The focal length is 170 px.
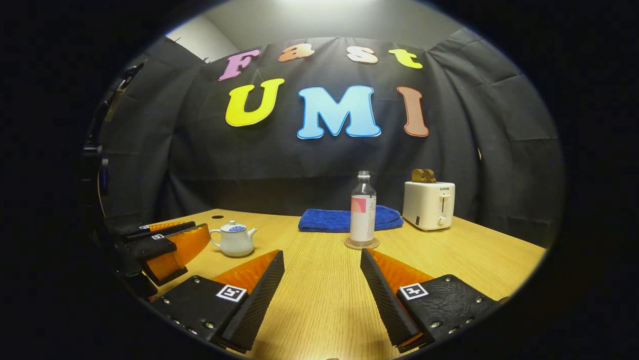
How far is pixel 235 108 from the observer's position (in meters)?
0.663

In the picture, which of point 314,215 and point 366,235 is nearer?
point 366,235

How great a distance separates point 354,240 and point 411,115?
2.300 ft

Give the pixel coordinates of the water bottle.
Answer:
(362, 209)

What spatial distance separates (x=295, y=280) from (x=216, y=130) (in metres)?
0.833

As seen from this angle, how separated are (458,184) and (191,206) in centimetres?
141.4

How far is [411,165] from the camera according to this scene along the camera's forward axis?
2.077 ft

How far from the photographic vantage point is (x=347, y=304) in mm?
150

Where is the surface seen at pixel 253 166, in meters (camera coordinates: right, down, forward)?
(-0.295, -0.072, 0.671)

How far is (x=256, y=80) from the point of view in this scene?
685mm

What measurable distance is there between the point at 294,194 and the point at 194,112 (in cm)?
83.8

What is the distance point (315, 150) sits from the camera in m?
0.654

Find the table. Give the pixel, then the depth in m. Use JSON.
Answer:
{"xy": [320, 301], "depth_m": 0.161}

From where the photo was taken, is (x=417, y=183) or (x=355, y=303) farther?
(x=417, y=183)

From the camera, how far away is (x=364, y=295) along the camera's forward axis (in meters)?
0.167

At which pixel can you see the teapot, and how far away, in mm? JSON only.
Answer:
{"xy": [233, 239], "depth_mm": 274}

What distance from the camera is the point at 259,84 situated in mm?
678

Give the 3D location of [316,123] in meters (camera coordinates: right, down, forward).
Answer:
(-0.015, -0.277, 0.654)

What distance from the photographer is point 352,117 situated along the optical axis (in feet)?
2.126

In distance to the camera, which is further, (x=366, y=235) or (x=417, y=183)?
(x=417, y=183)
